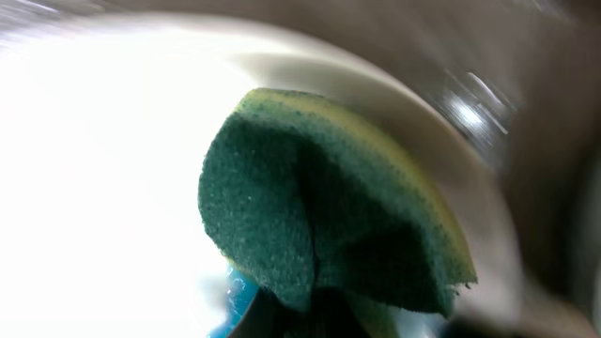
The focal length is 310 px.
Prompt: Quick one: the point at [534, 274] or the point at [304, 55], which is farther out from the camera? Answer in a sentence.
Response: The point at [534, 274] is further away.

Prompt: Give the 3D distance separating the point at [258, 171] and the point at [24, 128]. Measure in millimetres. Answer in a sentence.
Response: I get 58 millimetres.

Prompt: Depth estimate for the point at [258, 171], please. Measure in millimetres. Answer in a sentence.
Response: Its depth is about 73 millimetres.

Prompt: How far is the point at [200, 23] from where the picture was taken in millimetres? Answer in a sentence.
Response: Its depth is about 77 millimetres.

